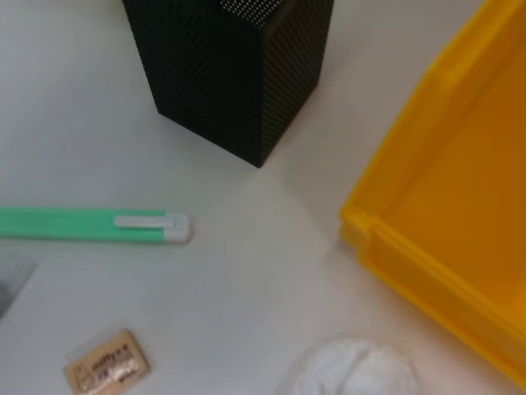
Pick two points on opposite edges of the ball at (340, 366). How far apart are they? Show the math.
Actual size ~ 5.1 cm
Edge pixels: (298, 366), (408, 366)
Size in the image = 408 - 298 = 110 px
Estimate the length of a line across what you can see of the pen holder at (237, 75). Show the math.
Actual size ~ 9.6 cm
Edge pixels: (149, 83), (316, 83)
Size in the image = 316 - 149 = 167 px
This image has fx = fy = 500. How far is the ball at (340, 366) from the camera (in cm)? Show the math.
Depth = focal length * actual size / size in the image = 500 * 5.1 / 110 = 23.2 cm
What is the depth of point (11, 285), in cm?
24.9
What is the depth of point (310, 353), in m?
0.241
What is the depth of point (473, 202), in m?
0.276
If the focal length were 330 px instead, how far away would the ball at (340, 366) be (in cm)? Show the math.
Depth = focal length * actual size / size in the image = 330 * 5.1 / 110 = 15.3 cm
